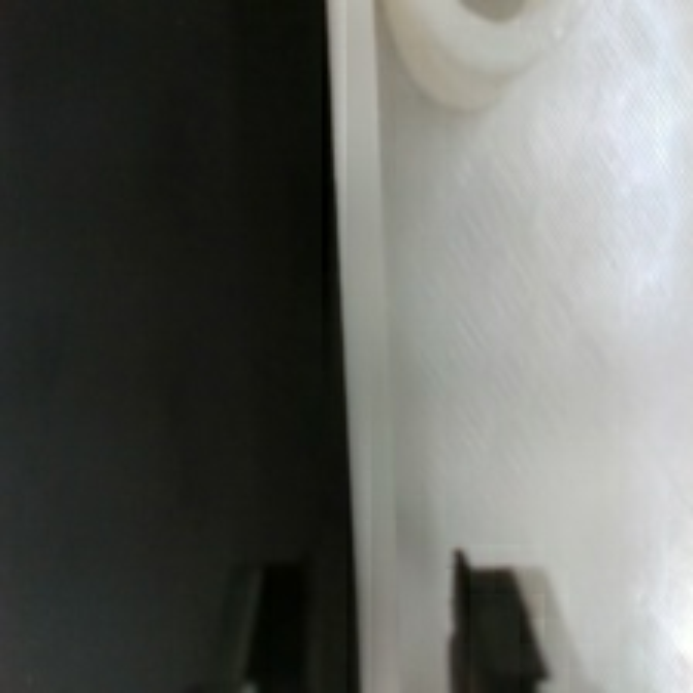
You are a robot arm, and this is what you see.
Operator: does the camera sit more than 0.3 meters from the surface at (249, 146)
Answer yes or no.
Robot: no
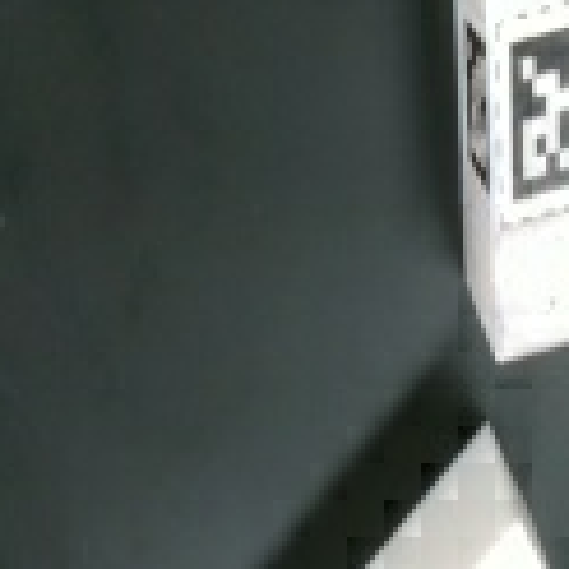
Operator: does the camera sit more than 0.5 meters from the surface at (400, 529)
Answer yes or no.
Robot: no
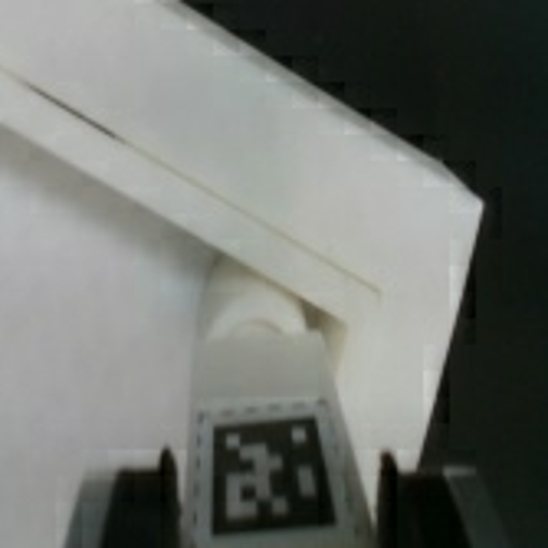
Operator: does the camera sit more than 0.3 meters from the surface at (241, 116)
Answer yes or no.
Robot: no
